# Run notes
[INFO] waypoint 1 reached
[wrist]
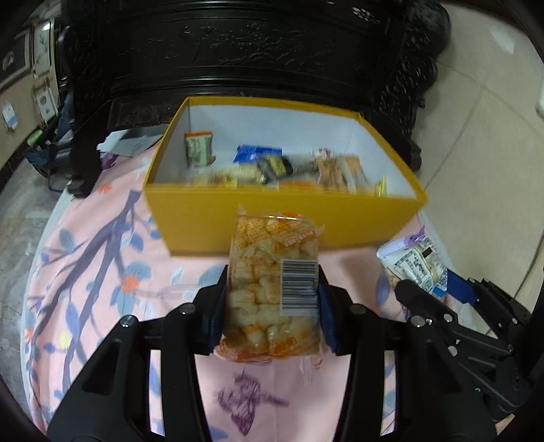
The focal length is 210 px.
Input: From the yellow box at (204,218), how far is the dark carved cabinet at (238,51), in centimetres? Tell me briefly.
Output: Estimated: 34 centimetres.
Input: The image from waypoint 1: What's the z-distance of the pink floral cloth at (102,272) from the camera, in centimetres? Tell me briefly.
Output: Maybe 20 centimetres.
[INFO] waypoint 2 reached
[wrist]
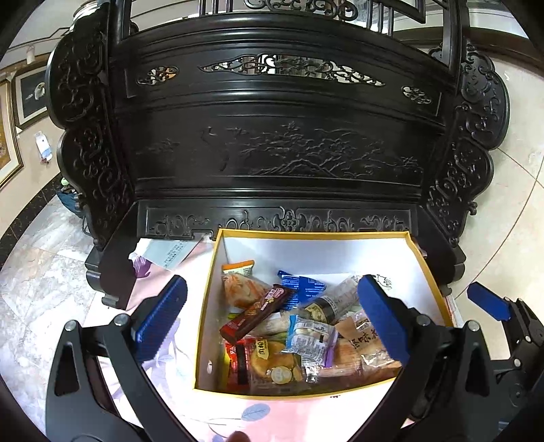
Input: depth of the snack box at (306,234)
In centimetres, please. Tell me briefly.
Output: 31 centimetres or so.
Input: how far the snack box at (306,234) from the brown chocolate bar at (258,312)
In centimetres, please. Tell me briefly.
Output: About 13 centimetres, straight-line.
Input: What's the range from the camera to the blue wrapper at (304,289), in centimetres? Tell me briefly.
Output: 31 centimetres, roughly.
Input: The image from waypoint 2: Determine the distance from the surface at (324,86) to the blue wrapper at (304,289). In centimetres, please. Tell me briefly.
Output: I'd say 31 centimetres.
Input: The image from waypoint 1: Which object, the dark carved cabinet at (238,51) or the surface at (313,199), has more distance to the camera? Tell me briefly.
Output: Looks like the dark carved cabinet at (238,51).
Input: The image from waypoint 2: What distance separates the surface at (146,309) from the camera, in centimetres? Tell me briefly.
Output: That's 8 centimetres.
